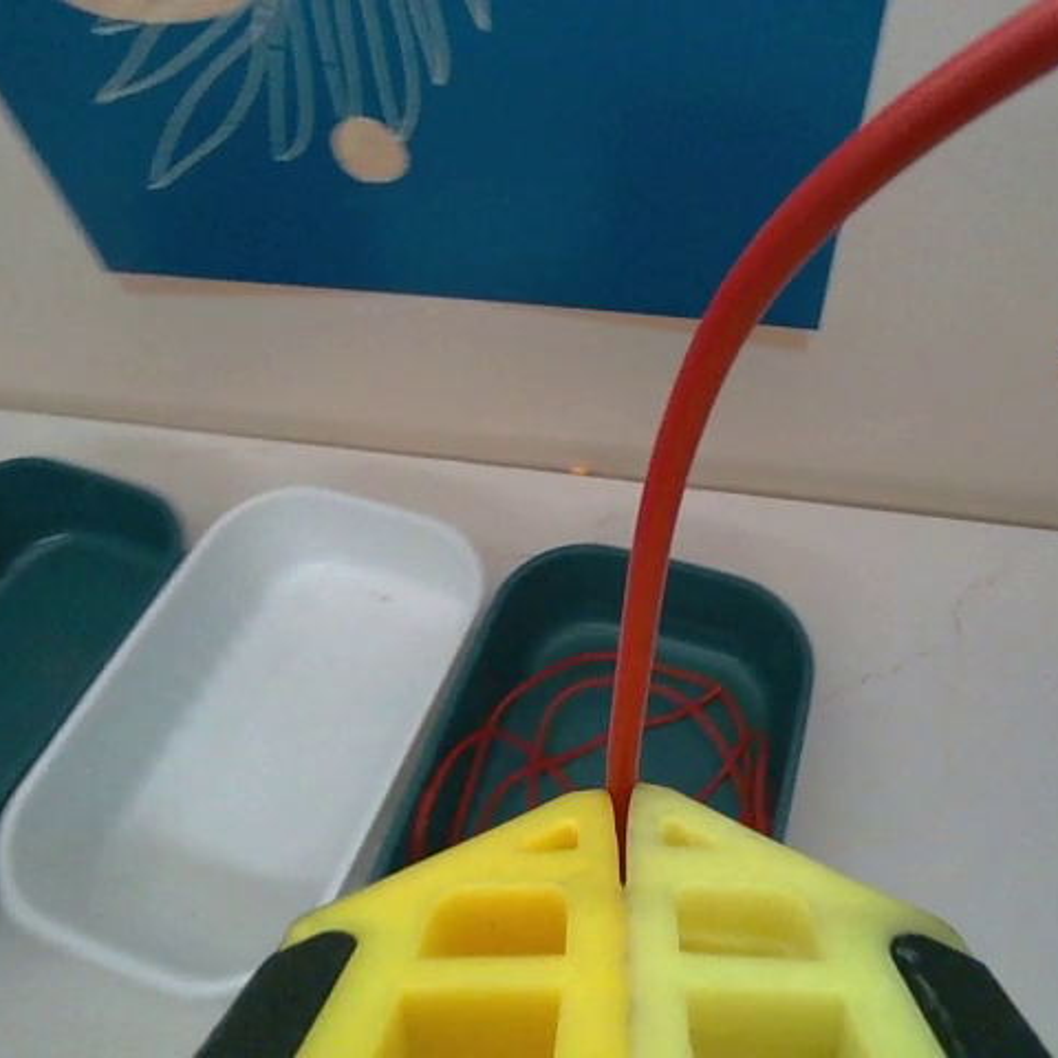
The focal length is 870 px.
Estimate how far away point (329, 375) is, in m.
0.551
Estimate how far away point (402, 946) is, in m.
0.063
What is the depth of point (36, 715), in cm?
48.1
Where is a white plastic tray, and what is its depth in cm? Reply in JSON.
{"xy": [201, 805], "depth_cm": 44.8}
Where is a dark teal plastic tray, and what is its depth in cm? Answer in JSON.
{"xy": [38, 556], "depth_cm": 54.1}
